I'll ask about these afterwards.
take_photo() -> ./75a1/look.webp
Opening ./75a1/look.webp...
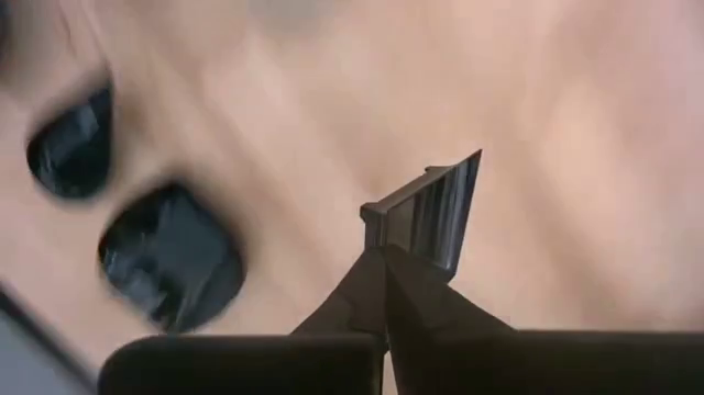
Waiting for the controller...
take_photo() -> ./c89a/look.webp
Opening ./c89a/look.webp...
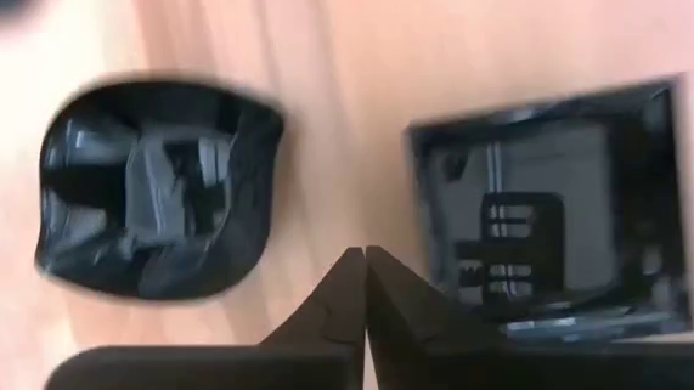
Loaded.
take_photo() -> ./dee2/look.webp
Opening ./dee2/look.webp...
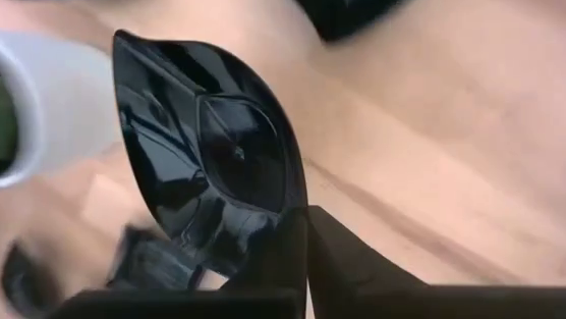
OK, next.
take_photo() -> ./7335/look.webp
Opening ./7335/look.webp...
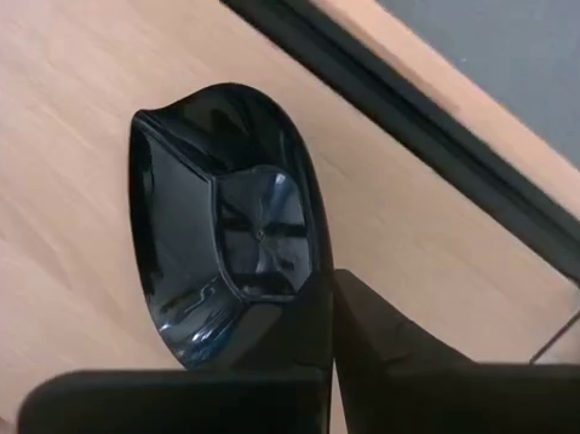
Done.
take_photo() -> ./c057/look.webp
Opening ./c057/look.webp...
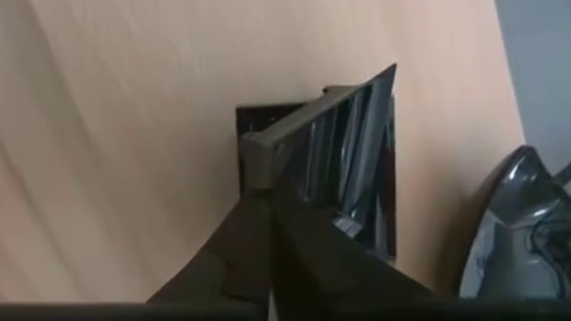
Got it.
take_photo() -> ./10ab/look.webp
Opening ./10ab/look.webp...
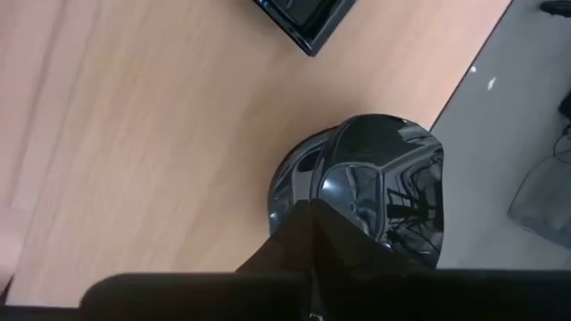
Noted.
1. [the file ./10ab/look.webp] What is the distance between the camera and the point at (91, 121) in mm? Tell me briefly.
Around 126 millimeters.
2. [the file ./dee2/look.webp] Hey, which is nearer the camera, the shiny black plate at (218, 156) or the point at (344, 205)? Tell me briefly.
It's the shiny black plate at (218, 156).
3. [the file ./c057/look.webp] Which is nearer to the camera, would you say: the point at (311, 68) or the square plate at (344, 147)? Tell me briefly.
I'd say the square plate at (344, 147).
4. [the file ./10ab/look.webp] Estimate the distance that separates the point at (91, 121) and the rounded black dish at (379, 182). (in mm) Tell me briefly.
Roughly 129 millimeters.
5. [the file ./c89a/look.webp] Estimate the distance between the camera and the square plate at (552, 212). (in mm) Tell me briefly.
I'd say 103 millimeters.
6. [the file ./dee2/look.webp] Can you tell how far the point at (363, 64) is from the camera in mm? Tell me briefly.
Approximately 186 millimeters.
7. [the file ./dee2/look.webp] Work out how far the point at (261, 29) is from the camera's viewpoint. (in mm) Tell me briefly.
It's 191 millimeters away.
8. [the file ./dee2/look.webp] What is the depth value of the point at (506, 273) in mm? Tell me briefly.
Approximately 202 millimeters.
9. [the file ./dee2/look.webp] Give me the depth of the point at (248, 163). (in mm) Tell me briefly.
Estimated at 124 millimeters.
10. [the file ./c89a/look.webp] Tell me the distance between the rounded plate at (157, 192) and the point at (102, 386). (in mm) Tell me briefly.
roughly 114 millimeters
